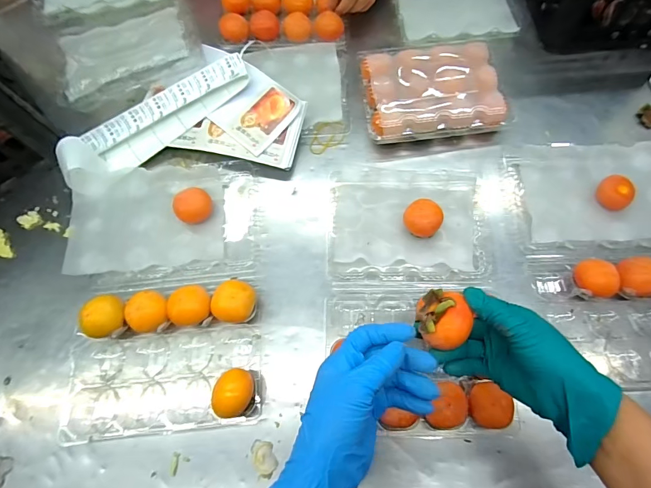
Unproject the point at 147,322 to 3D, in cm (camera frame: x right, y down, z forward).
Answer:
(-20.7, 9.3, 48.1)

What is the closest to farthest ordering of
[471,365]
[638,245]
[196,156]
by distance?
[471,365]
[638,245]
[196,156]

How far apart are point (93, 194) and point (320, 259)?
1.071 ft

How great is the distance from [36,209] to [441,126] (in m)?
0.604

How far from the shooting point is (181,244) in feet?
1.803

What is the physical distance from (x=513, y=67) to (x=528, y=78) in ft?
0.111

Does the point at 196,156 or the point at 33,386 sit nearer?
the point at 33,386

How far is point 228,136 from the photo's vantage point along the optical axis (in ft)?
1.888

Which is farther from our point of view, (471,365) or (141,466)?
(141,466)

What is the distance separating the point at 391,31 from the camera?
0.662 metres

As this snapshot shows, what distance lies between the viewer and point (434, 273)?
50.4 centimetres

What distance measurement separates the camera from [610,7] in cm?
55.8

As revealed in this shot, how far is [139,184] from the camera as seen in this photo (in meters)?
0.576

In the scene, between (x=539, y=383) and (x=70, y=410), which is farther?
(x=70, y=410)

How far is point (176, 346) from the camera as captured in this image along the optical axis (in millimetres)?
501

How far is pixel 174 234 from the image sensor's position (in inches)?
21.90

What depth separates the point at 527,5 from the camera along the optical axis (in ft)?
2.164

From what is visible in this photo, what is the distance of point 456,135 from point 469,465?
0.449 m

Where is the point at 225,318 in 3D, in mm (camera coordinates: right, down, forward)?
(-116, 89, 472)

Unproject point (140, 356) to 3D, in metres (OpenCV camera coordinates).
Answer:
(-0.229, 0.141, 0.509)

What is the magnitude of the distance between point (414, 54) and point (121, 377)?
0.607 m

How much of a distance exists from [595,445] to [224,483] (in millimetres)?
381

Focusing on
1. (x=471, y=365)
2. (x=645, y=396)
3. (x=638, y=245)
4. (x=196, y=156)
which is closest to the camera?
(x=471, y=365)
